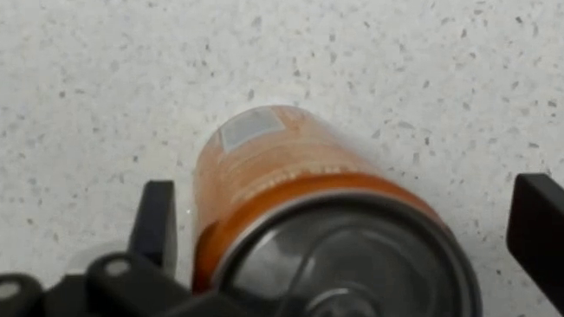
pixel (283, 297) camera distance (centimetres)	14
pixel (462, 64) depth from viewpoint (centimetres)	23
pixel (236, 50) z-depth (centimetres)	21
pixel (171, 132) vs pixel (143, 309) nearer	pixel (143, 309)
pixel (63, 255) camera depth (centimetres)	22
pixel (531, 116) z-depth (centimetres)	23
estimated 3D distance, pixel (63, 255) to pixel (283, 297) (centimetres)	11
